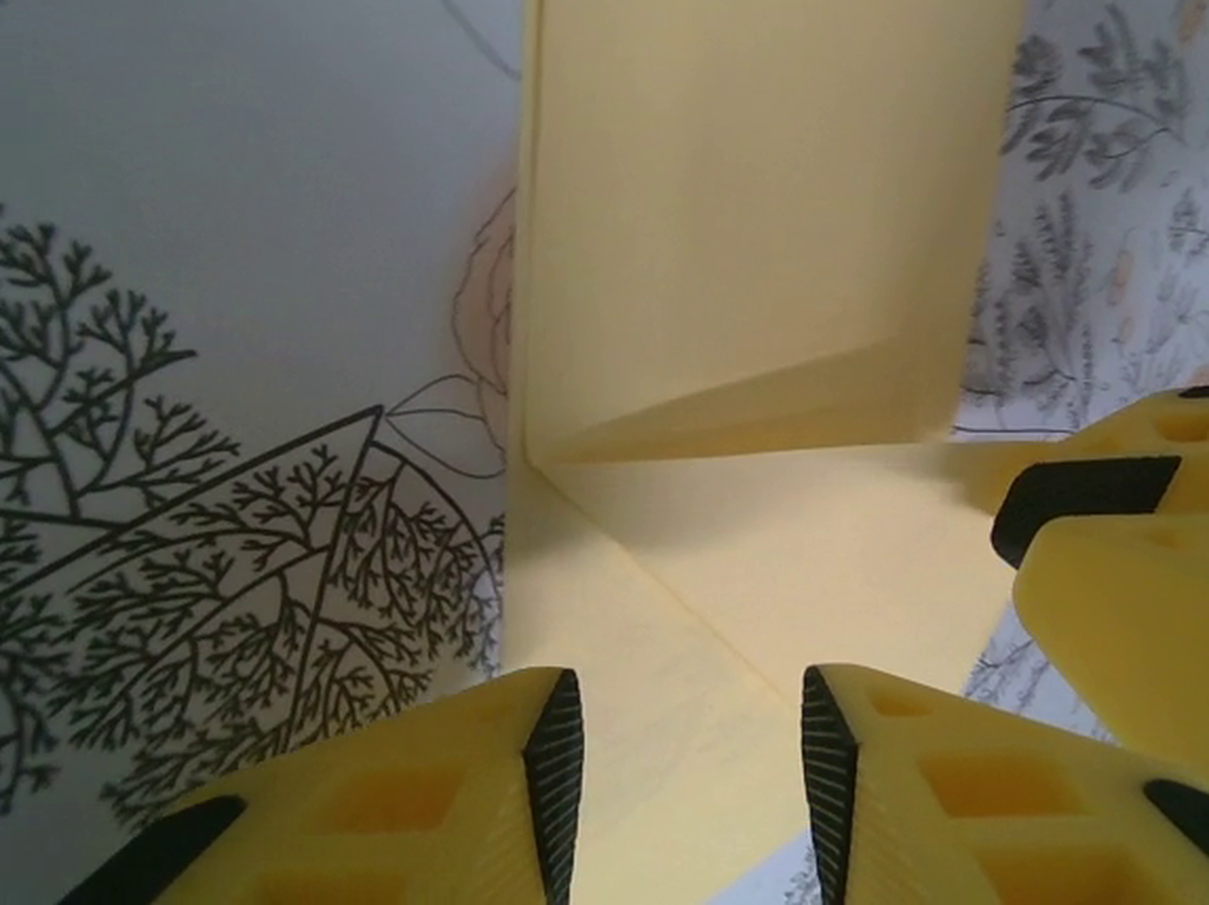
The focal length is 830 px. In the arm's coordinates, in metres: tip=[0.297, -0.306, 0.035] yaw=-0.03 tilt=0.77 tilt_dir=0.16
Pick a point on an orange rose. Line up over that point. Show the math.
Orange rose: pixel (484, 294)
Going straight down, the gripper lands at: (582, 627)
Error right in the picture ≈ -0.010 m
Error up in the picture ≈ 0.046 m
Picture right, in the arm's axes = (cos(yaw), sin(yaw)) = (cos(-0.03), sin(-0.03)) = (1.000, -0.030)
Picture up, in the arm's axes = (-sin(yaw), cos(yaw)) = (0.030, 1.000)
Move = error right * picture right + error up * picture up = -0.010 * (1.000, -0.030) + 0.046 * (0.030, 1.000) = (-0.009, 0.046) m
Target = tip + move = (0.297, -0.306) + (-0.009, 0.046) = (0.288, -0.260) m
Length of the move = sqrt((-0.009)^2 + 0.046^2) = 0.047 m
Lined up before moving (within 0.02 m)? 0.047 >= 0.02, so no
